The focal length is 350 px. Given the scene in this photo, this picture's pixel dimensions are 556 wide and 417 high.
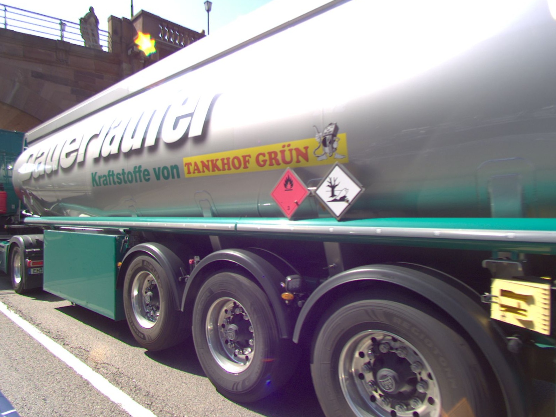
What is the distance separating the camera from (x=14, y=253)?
6938 millimetres

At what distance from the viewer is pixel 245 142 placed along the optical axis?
112 inches

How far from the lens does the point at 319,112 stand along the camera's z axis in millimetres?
2411

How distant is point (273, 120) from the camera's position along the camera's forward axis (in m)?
2.64

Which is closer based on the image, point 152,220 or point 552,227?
point 552,227

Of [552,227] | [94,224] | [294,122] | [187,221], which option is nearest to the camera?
[552,227]

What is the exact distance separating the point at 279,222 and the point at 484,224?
1236mm

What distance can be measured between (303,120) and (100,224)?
10.6ft

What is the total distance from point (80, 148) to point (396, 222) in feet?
15.9

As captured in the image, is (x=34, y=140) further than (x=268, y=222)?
Yes

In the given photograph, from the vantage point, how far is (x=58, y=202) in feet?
18.6

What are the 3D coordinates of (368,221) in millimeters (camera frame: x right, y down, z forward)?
(518, 72, 2058)

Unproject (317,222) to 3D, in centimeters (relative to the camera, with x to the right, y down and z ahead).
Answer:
(26, 9, 229)

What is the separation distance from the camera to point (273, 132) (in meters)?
2.62

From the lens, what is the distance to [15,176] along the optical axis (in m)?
7.52

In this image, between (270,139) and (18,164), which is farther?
(18,164)

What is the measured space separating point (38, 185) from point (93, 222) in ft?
9.10

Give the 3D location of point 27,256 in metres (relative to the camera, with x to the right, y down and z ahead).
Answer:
(-4.51, 0.84, 6.08)

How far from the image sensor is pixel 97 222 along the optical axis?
4.51m

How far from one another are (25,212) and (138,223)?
663 centimetres

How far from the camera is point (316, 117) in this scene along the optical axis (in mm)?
2435

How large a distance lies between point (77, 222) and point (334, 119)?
168 inches

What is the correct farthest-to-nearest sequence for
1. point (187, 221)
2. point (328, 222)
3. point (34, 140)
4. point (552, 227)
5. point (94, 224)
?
point (34, 140), point (94, 224), point (187, 221), point (328, 222), point (552, 227)
